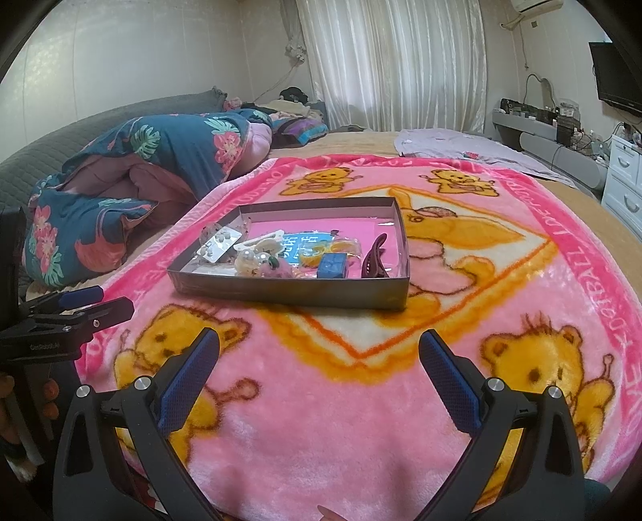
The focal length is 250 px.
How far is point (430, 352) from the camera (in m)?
0.095
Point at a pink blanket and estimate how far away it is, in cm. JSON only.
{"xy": [315, 407], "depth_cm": 16.1}
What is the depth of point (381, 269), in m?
0.247
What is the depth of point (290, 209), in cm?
44.4
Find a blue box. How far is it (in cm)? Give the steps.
Position in the image: (333, 266)
Edges: (319, 265), (348, 265)
Size in the image = 348 − 319 = 29 px
True size ≈ 3.1 cm
Distance from the camera = focal length × true size / size in the image = 250 × 3.1 / 29 = 26.7 cm
